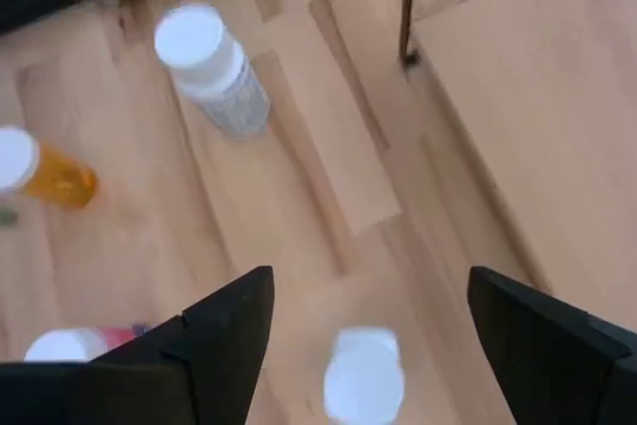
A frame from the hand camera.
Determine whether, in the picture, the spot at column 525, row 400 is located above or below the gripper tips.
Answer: below
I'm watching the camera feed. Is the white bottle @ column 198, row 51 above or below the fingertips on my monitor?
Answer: above
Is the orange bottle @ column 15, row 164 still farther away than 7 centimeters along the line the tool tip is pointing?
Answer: yes
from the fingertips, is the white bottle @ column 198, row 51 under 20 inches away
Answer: yes
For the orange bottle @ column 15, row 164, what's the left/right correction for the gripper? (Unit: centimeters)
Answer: left by 22.9 centimeters
